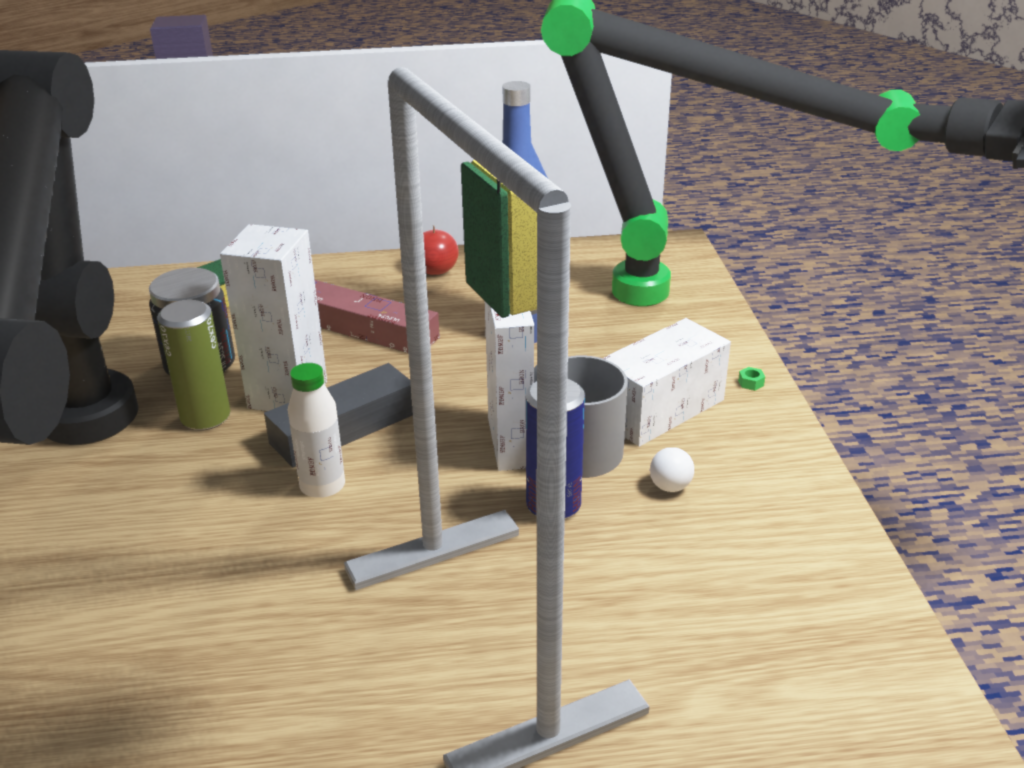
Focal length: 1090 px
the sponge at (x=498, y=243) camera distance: 2.2 feet.
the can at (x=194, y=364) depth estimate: 3.7 feet.
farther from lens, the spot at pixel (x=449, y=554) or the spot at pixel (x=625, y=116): The spot at pixel (x=625, y=116).
